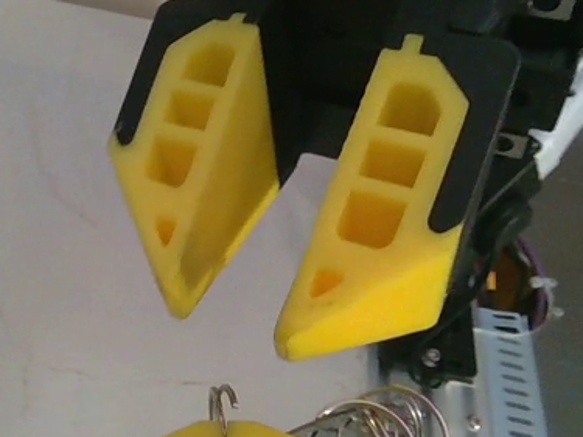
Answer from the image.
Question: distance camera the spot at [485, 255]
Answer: Somewhere near 0.43 m.

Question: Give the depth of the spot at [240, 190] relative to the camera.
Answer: Looks like 0.14 m.

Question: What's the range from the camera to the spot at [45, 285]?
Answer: Somewhere near 0.43 m.

